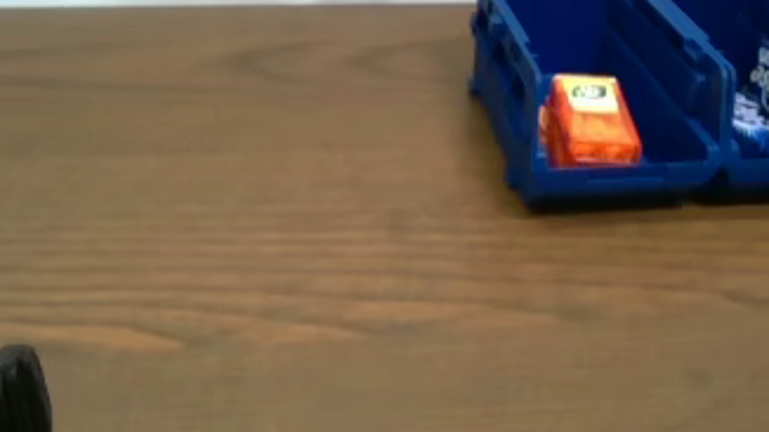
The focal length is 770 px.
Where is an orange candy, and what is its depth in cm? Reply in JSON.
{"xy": [588, 128], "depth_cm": 39.0}
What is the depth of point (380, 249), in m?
0.377
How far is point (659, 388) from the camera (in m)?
0.313
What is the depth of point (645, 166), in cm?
38.3
